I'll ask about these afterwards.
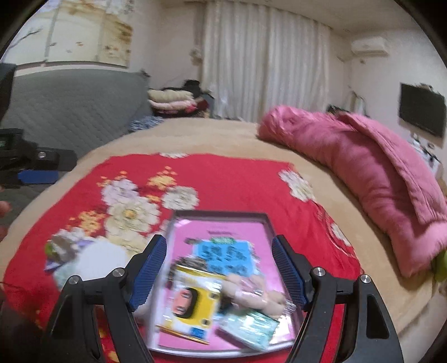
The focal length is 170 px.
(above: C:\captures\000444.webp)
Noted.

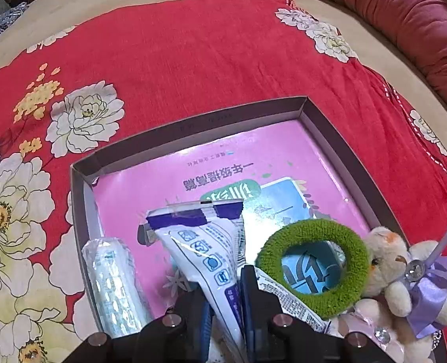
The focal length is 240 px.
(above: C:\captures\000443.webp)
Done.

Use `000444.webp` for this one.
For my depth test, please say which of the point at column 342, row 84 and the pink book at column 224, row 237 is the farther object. The point at column 342, row 84.
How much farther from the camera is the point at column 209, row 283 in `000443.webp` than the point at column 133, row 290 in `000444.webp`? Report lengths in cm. 2.9 cm.
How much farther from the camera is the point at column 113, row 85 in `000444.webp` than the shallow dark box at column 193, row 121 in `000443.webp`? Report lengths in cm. 76.6 cm.
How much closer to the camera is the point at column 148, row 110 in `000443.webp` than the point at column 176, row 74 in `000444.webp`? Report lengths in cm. 200.3 cm.
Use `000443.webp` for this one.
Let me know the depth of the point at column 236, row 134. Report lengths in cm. Approximately 22.1 cm.
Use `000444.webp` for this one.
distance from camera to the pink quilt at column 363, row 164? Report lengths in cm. Approximately 47.6 cm.
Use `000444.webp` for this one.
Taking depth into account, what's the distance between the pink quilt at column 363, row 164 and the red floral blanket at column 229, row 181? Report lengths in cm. Approximately 52.0 cm.
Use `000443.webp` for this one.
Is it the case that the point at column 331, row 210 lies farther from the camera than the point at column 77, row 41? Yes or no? No.
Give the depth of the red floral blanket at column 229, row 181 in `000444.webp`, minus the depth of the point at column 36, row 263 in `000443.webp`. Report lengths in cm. 41.8 cm.
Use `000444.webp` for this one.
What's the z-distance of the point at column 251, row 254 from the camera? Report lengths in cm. Approximately 32.5 cm.
